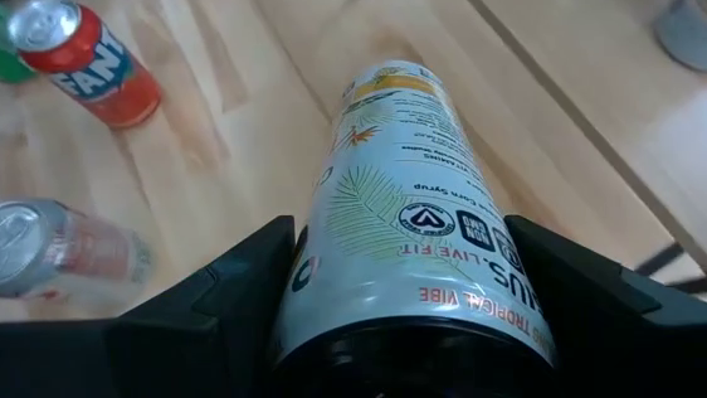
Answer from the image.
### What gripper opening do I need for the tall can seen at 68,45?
approximately 6.2 cm

